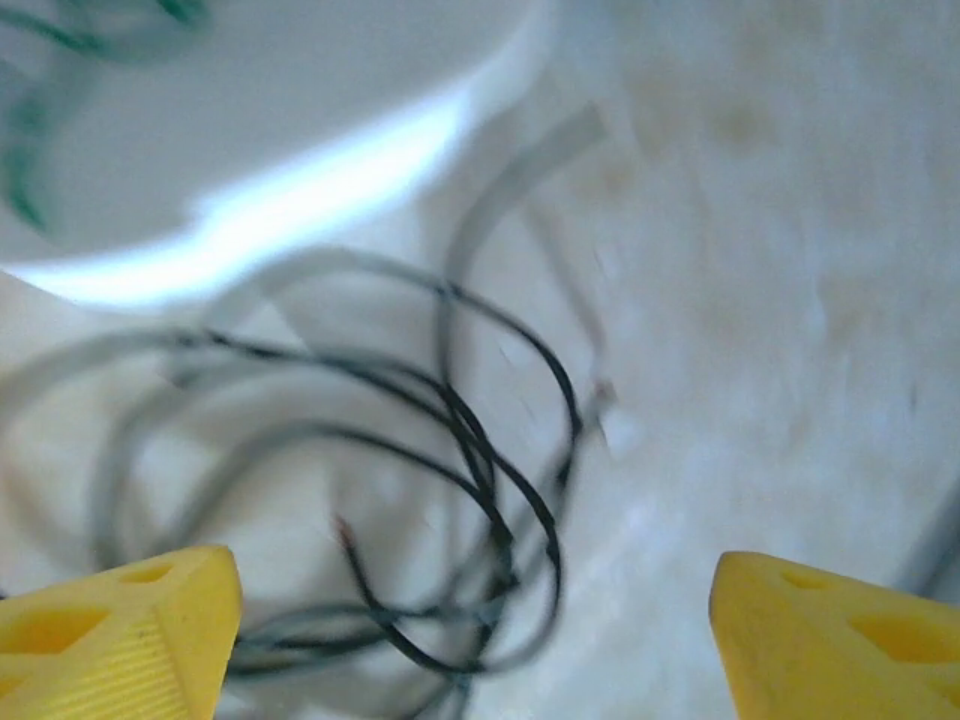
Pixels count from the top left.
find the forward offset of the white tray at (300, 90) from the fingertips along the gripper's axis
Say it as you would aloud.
five inches
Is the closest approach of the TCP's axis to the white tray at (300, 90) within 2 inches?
nope
